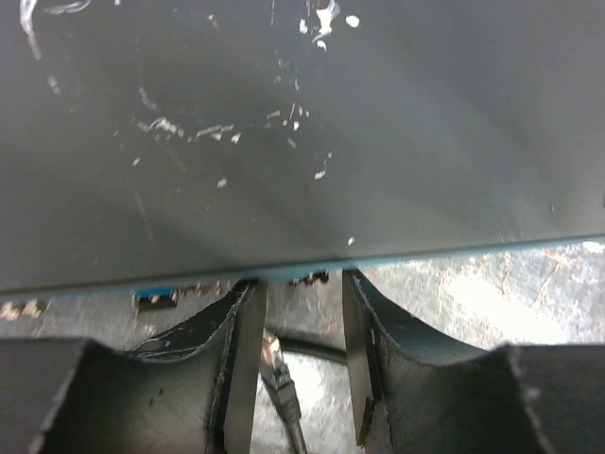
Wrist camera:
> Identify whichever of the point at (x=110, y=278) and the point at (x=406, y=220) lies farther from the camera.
The point at (x=406, y=220)
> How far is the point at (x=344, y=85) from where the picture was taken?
About 121 mm
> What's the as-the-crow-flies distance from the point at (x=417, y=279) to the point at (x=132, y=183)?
About 138 mm
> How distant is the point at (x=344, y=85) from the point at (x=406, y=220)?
About 51 mm
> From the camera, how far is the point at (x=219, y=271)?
About 114 mm
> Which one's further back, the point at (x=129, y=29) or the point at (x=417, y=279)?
The point at (x=417, y=279)
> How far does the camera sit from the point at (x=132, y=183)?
About 104 mm
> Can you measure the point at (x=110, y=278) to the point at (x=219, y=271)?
About 31 mm
